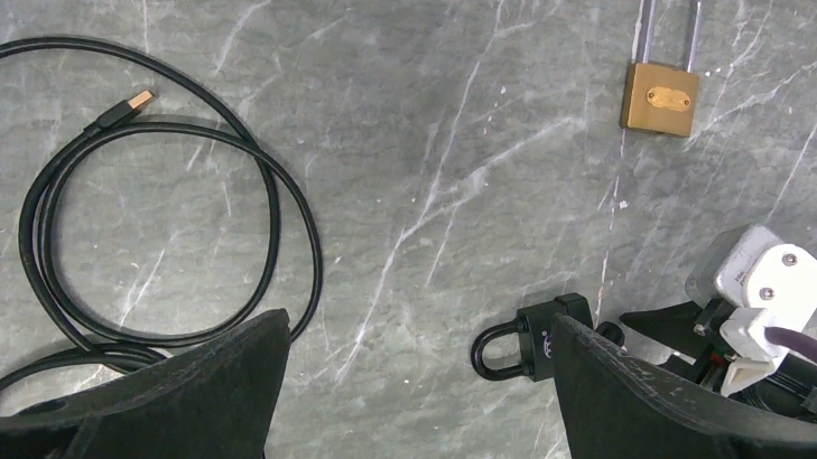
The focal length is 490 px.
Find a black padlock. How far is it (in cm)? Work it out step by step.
Pixel: (529, 325)
Opposite edges: (521, 308), (544, 378)
Size in the image = sqrt((544 - 521)**2 + (378 - 308)**2) = 74 px
True size ~ 5.3 cm
Distance from the camera = focal length * true size / size in the image = 490 * 5.3 / 74 = 35.1 cm
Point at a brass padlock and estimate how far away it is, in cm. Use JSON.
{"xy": [661, 86], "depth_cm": 34.3}
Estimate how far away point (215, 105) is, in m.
0.272
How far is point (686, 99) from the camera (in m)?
0.349
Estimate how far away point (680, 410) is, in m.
0.077
